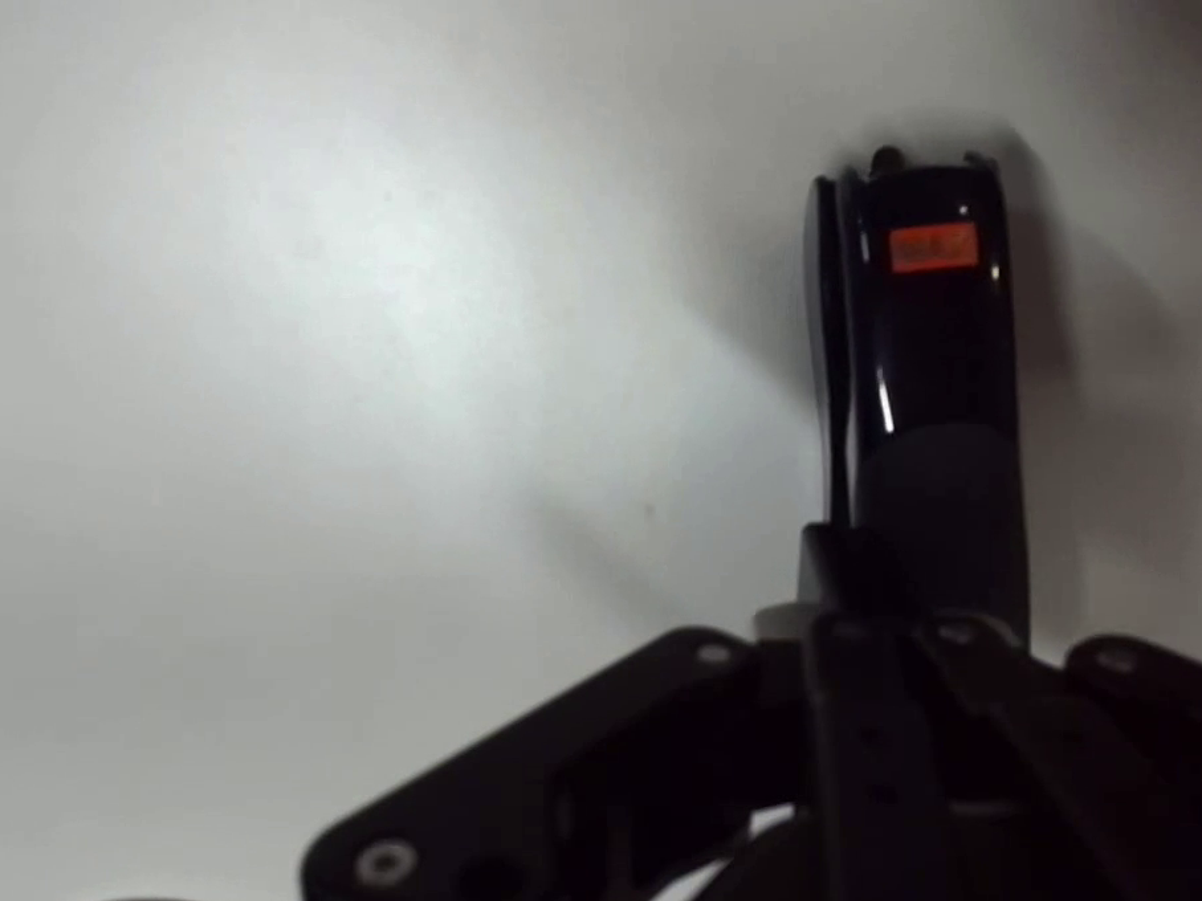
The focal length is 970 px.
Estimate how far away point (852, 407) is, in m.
0.180
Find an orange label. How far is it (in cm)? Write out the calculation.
Pixel: (927, 247)
Edges: (889, 251), (976, 244)
Size in the image = sqrt((976 - 889)^2 + (251 - 244)^2) = 87 px
Actual size: about 1.6 cm
Depth = focal length * actual size / size in the image = 970 * 1.6 / 87 = 17.8 cm
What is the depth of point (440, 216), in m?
0.217
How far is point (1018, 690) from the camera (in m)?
0.110
